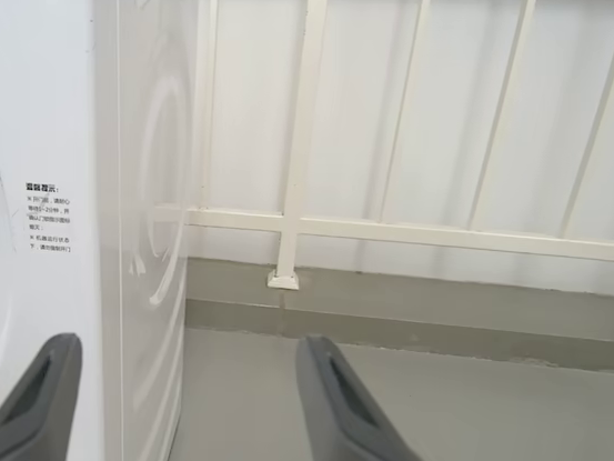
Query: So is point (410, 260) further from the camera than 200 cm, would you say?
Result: No.
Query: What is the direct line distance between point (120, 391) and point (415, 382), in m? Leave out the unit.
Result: 0.756
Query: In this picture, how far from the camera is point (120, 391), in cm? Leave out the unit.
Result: 41.1
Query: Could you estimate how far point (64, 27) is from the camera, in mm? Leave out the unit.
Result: 288
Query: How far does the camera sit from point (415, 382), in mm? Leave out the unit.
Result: 1068
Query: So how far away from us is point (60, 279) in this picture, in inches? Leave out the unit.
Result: 13.1
